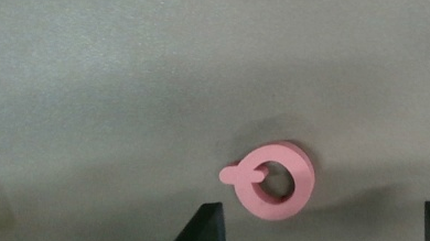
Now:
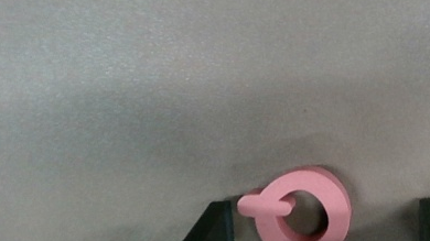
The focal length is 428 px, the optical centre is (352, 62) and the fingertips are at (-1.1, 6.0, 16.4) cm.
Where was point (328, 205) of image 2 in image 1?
[294, 172]
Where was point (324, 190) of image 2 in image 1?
[291, 161]
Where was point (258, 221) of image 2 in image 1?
[237, 187]
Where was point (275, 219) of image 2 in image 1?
[251, 185]
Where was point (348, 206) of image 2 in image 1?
[312, 173]
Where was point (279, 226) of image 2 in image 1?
[254, 190]
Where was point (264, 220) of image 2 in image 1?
[241, 186]
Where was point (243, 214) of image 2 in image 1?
[224, 182]
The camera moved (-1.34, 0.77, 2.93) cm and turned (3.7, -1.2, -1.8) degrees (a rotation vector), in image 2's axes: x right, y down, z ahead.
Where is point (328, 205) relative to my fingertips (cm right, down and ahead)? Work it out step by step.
In image 1: (294, 172)
Lens distortion: small
With the camera's turn undone = (294, 172) rotated by (-3.7, 1.2, 1.8) degrees = (298, 200)
Shift in x = 298 - 328 = -30 px
Pixels from centre = 298 - 352 = -54 px
Depth = (focal length × move right - pixels from centre × move ahead) / shift = (428 × (-1.34) - (-54) × 2.93) / (-30) = (-573.52 - (-158.22)) / (-30) = -415.3 / (-30) = 13.8 cm
Right of the camera = (x - centre x) × depth / focal length = (328 - 352) × 13.8 / 428 = -0.8 cm
Down from the camera = (y - centre y) × depth / focal length = (205 - 62) × 13.8 / 428 = 4.6 cm
Offset = (right, down, depth) - fingertips = (-0.8, 4.6, 13.8) - (-1.1, 6.0, 16.4) = (0.3, -1.4, -2.6) cm
Between the fingers? maybe
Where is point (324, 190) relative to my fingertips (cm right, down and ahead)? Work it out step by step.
In image 1: (291, 161)
Lens distortion: small
With the camera's turn undone = (291, 161) rotated by (-3.7, 1.2, 1.8) degrees = (296, 188)
Shift in x = 296 - 324 = -28 px
Pixels from centre = 296 - 352 = -56 px
Depth = (focal length × move right - pixels from centre × move ahead) / shift = (428 × (-1.34) - (-56) × 2.93) / (-28) = (-573.52 - (-164.08)) / (-28) = -409.44 / (-28) = 14.6 cm
Right of the camera = (x - centre x) × depth / focal length = (324 - 352) × 14.6 / 428 = -1.0 cm
Down from the camera = (y - centre y) × depth / focal length = (190 - 62) × 14.6 / 428 = 4.4 cm
Offset = (right, down, depth) - fingertips = (-1.0, 4.4, 14.6) - (-1.1, 6.0, 16.4) = (0.1, -1.6, -1.8) cm
Between the fingers? maybe
